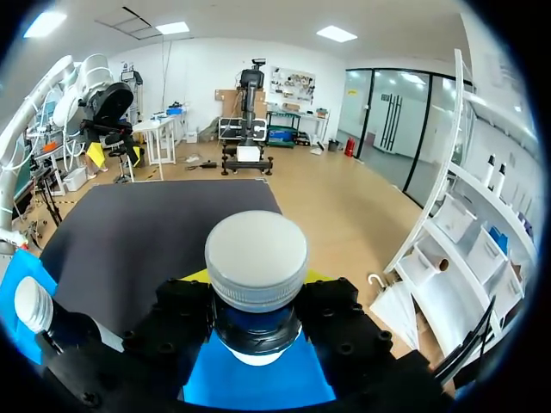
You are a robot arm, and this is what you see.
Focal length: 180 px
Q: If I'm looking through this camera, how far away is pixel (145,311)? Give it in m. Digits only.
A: 0.2
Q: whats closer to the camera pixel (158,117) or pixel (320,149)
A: pixel (158,117)
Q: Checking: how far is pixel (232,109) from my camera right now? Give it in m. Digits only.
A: 3.4
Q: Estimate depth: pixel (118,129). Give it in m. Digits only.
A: 0.3
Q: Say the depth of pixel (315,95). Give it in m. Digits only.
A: 3.8
